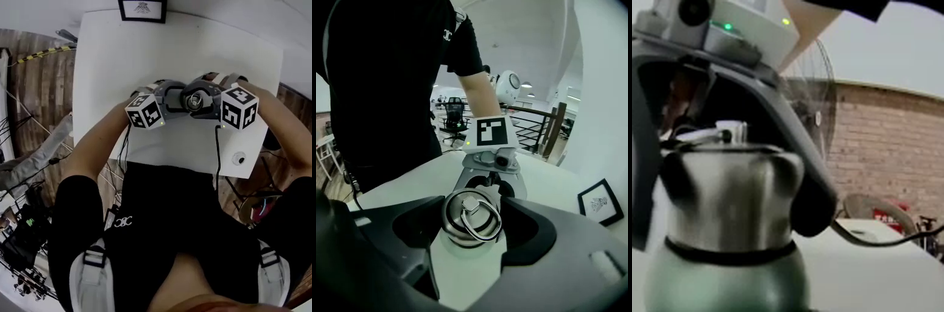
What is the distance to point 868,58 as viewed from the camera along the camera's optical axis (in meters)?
1.707

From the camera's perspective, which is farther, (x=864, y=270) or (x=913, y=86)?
(x=913, y=86)

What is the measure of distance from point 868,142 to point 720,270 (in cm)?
186.1

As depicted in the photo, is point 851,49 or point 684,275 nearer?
point 684,275

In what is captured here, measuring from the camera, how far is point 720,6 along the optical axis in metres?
0.128

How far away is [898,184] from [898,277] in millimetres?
1760

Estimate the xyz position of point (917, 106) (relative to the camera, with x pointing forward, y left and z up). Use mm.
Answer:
(1845, -1033, 416)

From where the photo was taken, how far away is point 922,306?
0.212 metres

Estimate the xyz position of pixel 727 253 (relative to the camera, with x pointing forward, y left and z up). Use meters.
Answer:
(0.077, 0.021, -0.037)

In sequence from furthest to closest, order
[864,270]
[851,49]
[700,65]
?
[851,49]
[864,270]
[700,65]

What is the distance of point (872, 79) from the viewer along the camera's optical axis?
1720mm

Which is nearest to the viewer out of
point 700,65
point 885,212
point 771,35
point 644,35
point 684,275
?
point 684,275

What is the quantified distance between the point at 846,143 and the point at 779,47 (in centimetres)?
169.2

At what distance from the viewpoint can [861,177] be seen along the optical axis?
1.828m

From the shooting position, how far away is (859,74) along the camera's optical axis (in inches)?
66.84

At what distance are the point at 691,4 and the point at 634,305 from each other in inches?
9.42

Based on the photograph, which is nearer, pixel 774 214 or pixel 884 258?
pixel 774 214

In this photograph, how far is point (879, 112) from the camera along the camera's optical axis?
1814mm

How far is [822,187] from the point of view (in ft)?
0.316

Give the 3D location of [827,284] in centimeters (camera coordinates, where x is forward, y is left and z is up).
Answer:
(23.9, -5.1, -14.2)

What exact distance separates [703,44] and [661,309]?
0.145m

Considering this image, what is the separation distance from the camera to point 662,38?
0.112 metres
